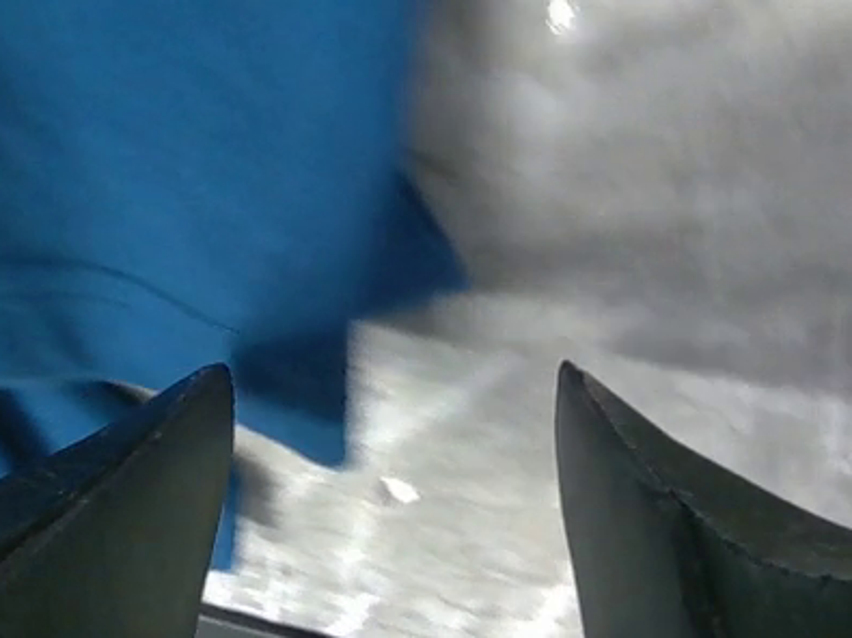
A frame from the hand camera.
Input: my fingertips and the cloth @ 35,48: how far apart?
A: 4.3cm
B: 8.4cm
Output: B
